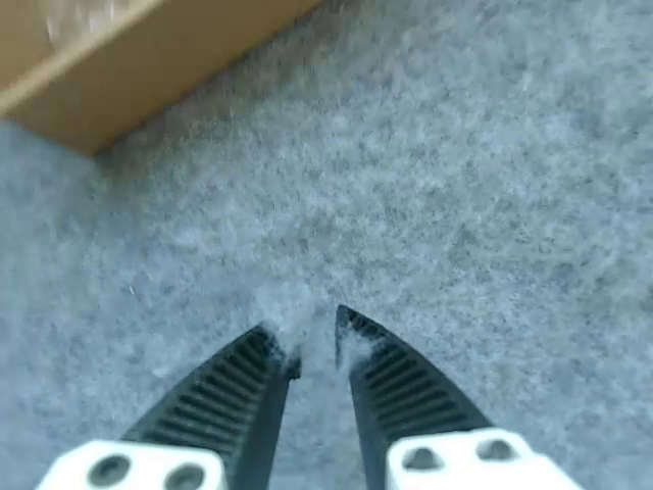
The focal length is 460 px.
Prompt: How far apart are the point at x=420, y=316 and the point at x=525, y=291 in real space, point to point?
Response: Around 3.0 centimeters.

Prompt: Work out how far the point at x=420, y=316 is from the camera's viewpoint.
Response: Around 13.8 centimeters.

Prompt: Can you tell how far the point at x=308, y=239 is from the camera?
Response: Around 15.2 centimeters.

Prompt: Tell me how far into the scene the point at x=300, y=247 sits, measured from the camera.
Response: Around 15.2 centimeters.

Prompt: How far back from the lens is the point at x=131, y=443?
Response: Around 7.8 centimeters.

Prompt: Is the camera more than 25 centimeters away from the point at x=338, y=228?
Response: No.

